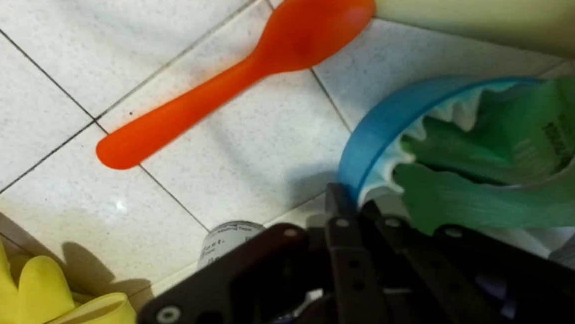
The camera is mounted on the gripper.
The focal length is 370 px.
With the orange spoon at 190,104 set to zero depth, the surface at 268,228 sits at -5.9 centimetres.
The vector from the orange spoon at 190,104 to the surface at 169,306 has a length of 11.6 centimetres.
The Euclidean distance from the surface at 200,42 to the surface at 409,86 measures 10.1 centimetres.
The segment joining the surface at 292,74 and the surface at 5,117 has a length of 14.9 centimetres.
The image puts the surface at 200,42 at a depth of 17.2 centimetres.
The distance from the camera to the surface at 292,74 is 18.2 centimetres.
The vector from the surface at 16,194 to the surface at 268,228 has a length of 17.6 centimetres.
